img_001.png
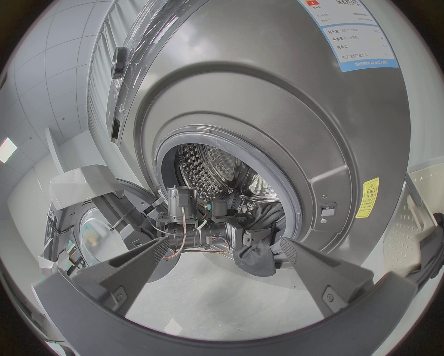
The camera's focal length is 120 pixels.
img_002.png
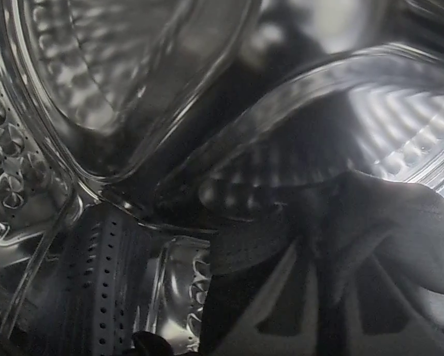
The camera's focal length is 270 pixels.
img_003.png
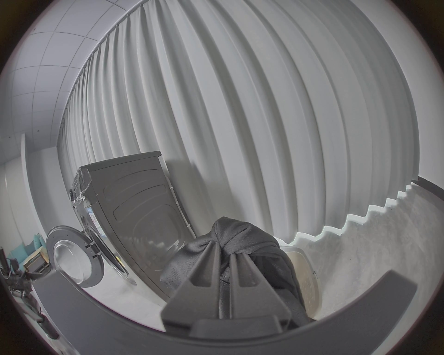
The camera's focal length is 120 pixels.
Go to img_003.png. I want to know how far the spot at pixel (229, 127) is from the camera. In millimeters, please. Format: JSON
{"result_mm": 612}
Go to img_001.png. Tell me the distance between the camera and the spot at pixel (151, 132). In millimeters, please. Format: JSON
{"result_mm": 199}
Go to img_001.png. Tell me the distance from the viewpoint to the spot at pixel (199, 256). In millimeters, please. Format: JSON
{"result_mm": 693}
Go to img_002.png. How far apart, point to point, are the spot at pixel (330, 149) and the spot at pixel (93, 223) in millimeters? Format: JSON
{"result_mm": 211}
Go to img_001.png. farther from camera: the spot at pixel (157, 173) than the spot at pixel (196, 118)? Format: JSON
{"result": true}
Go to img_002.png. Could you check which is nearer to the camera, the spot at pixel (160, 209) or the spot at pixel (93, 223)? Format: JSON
{"result": "spot at pixel (93, 223)"}
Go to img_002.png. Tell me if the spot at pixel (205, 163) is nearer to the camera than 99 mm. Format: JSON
{"result": false}
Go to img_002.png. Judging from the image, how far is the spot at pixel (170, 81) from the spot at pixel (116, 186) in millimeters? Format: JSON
{"result_mm": 118}
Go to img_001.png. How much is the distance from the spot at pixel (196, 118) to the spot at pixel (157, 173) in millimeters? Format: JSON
{"result_mm": 192}
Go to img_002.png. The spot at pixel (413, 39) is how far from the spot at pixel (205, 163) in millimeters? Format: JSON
{"result_mm": 200}
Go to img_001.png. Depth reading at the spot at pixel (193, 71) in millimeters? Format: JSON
{"result_mm": 98}
